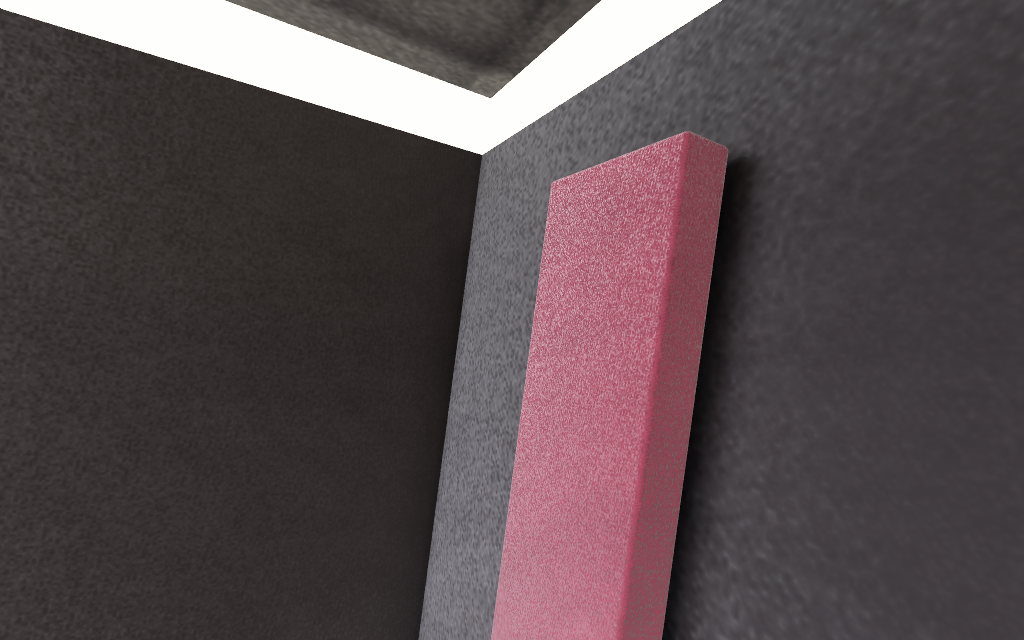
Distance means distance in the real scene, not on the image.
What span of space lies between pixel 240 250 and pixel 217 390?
0.46 m

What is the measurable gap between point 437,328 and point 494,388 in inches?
16.80

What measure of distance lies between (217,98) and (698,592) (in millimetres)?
1788

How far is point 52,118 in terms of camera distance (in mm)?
1252

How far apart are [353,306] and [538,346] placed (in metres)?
0.89

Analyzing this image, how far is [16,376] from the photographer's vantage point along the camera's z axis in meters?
1.25

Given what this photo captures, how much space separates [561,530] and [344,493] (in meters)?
1.10

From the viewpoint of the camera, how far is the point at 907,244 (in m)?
0.54

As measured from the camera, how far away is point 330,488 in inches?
64.81

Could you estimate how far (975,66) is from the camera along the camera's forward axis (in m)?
0.51

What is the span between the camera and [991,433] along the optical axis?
18.20 inches

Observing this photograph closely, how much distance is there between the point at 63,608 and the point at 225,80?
5.386ft

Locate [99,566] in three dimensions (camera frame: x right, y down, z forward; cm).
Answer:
(-123.0, 73.5, 136.4)

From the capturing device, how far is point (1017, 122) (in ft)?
1.54

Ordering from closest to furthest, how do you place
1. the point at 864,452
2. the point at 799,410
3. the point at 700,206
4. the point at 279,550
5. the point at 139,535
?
the point at 864,452 → the point at 799,410 → the point at 700,206 → the point at 139,535 → the point at 279,550

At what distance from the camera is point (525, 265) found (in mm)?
1390

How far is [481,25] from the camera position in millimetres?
1563

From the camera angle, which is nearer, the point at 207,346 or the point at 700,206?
the point at 700,206

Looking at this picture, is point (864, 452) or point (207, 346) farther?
point (207, 346)

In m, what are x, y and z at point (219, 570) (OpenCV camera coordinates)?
(-0.963, 0.825, 1.506)

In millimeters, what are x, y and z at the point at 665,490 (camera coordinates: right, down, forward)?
(244, 271, 727)

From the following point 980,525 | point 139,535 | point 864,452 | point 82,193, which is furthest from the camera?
point 139,535

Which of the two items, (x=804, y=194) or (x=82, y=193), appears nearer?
(x=804, y=194)
